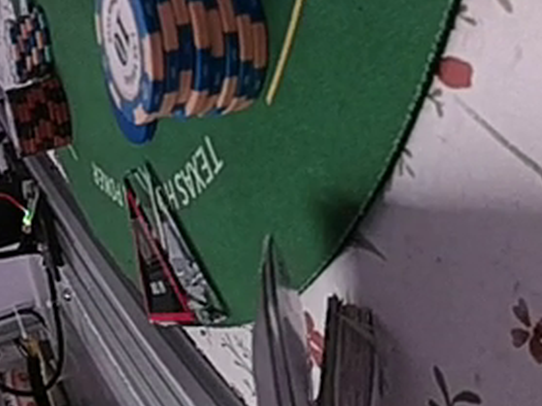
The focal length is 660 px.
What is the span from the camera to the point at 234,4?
0.139 meters

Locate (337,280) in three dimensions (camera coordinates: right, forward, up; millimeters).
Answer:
(15, 151, -18)

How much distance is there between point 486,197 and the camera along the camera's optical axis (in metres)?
0.102

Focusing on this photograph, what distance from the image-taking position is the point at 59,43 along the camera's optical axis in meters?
0.335

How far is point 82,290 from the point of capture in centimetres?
48.6

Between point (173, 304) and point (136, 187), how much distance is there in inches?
2.21

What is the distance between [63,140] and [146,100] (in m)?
0.236

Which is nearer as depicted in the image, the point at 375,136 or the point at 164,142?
the point at 375,136

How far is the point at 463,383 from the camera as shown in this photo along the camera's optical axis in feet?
0.396

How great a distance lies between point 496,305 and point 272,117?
0.228 ft

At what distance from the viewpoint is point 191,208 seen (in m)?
0.216

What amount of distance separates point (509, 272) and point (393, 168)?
31 mm

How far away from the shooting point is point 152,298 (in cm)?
25.1

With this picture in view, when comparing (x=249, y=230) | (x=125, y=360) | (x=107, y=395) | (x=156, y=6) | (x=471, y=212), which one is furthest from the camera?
(x=107, y=395)

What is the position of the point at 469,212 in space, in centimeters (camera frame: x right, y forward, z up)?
(3.3, 10.7, -0.2)

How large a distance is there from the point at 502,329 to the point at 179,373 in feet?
0.738

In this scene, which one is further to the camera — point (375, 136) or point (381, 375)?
point (381, 375)

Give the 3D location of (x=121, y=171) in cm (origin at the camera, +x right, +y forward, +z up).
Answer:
(-6.4, 28.0, 1.3)

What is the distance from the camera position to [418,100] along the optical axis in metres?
0.109

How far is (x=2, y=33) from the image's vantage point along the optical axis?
557 mm

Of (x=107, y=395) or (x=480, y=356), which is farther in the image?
(x=107, y=395)

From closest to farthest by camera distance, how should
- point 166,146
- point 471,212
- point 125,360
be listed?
point 471,212 → point 166,146 → point 125,360

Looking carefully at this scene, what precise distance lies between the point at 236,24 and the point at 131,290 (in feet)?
0.778
